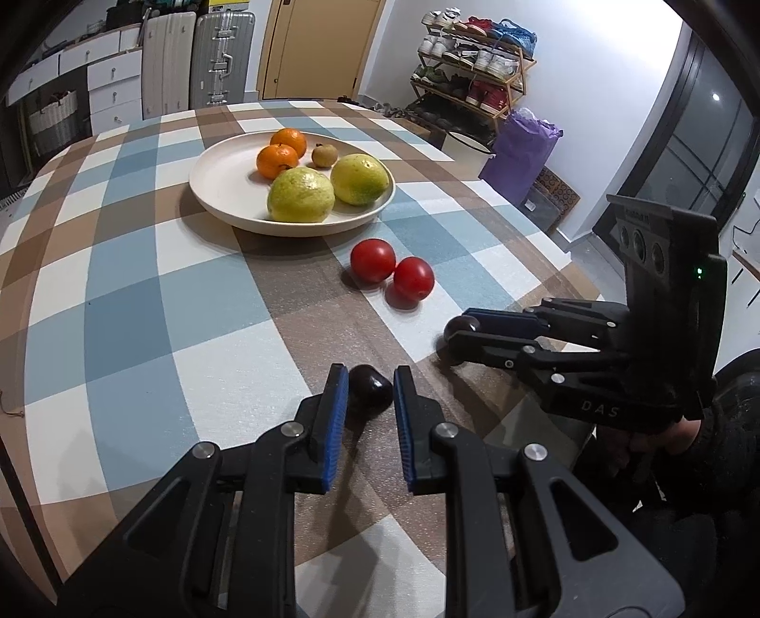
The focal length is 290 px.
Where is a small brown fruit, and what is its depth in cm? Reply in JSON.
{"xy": [326, 155], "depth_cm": 28.8}
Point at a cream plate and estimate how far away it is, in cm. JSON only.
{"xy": [225, 181], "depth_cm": 24.0}
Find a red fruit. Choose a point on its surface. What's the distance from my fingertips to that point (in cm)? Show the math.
Where the fingertips would meet: pixel (371, 374), depth: about 13.1 cm
Red fruit: pixel (373, 258), depth: about 19.2 cm
Forward = object depth - fingertip depth = 19.2 - 13.1 = 6.1 cm
Right of the fingertips: about 0.1 cm
Down from the fingertips: about -6.1 cm
Straight-line distance = sqrt(forward^2 + right^2 + down^2) = sqrt(6.1^2 + 0.1^2 + (-6.1)^2) = 8.6 cm
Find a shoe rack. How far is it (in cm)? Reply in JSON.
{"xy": [516, 84], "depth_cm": 110.2}
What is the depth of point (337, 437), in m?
0.085
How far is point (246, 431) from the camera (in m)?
0.123
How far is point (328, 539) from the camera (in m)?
0.099
